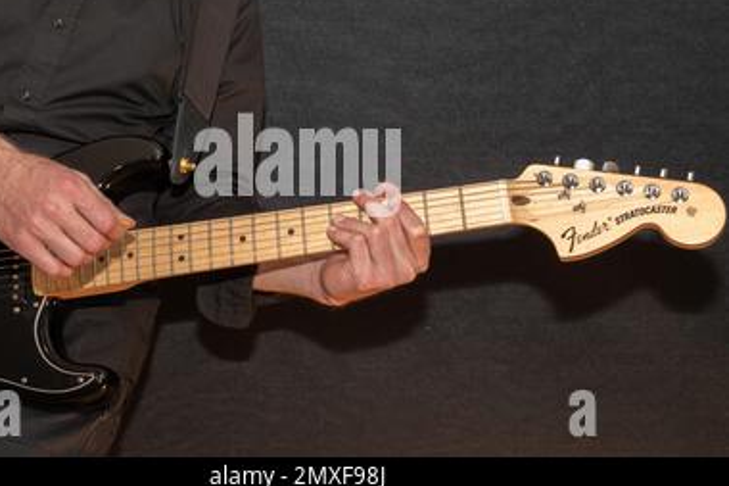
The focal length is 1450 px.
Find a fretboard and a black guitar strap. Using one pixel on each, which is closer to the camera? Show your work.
Fretboard: at (269, 239), depth ≈ 143.7 cm
Black guitar strap: at (204, 62), depth ≈ 159.3 cm
Compare the depths: 143.7 < 159.3
Closer: fretboard
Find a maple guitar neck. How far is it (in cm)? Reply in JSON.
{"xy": [442, 212], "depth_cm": 138.7}
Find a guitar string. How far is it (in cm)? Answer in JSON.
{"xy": [167, 243], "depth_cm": 146.0}
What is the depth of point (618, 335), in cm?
183.8
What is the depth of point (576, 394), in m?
1.84
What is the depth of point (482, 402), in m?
1.84
